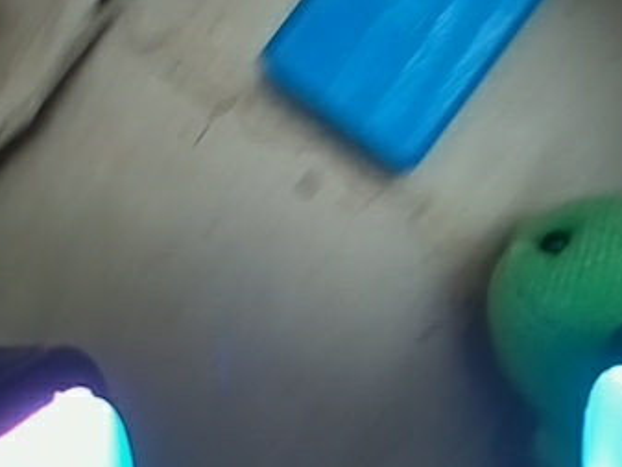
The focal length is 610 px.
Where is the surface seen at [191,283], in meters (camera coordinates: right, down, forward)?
(-0.020, 0.009, 0.106)

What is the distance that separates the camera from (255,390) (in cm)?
10.6

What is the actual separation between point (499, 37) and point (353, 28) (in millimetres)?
23

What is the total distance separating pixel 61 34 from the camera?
10.2 cm

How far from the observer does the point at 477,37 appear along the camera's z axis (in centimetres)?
9.2

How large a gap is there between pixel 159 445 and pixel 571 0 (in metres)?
0.11

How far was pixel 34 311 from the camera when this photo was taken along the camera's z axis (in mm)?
102

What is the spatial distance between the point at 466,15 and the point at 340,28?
2.0cm

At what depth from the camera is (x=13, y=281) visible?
102 mm

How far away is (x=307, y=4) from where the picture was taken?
0.09 m

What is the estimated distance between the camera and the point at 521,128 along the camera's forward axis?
107 millimetres

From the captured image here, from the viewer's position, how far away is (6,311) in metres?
0.10

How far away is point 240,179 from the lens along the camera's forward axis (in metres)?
0.11

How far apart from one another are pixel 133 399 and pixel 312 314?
1.29 inches

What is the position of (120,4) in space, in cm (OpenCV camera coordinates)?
(-3.4, -4.0, 10.4)

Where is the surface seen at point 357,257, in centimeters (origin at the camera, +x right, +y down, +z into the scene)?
(0.8, 0.4, 10.8)
